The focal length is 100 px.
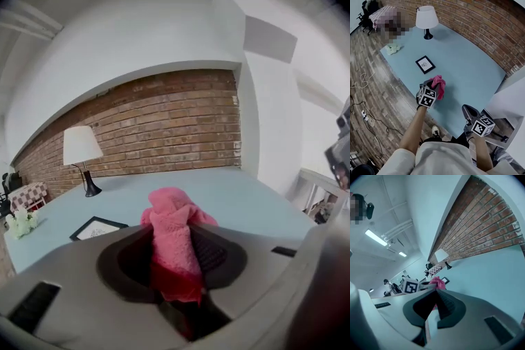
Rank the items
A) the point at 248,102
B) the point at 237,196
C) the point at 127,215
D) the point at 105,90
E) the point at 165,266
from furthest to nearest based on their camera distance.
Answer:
1. the point at 105,90
2. the point at 248,102
3. the point at 237,196
4. the point at 127,215
5. the point at 165,266

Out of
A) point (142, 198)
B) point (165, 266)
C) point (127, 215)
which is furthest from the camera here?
point (142, 198)

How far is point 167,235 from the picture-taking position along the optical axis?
87mm

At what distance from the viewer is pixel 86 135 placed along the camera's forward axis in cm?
37.2

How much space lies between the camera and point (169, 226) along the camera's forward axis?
0.288 ft

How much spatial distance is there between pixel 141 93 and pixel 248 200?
2.706 ft

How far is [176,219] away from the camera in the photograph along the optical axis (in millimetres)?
91

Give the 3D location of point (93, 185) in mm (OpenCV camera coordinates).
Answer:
(-443, 62, 467)

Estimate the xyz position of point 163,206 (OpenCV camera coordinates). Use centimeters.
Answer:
(-1.1, 3.0, 9.8)

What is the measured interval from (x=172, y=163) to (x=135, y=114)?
425 mm

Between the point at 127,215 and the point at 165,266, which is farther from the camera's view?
the point at 127,215

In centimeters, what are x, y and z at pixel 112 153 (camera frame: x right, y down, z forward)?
(-47.5, -16.1, 70.1)

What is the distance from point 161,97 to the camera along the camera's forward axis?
22.41 inches

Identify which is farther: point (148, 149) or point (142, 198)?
point (148, 149)

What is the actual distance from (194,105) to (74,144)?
69.4cm

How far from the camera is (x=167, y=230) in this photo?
8.7cm

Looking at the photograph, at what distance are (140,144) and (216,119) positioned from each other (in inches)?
20.64

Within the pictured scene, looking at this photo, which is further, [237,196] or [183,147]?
[183,147]

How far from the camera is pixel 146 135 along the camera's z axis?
2.141ft

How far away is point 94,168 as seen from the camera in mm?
748

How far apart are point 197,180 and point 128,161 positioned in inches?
19.83

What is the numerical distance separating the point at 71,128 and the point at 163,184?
52.6 centimetres

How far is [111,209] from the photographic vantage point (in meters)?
0.344
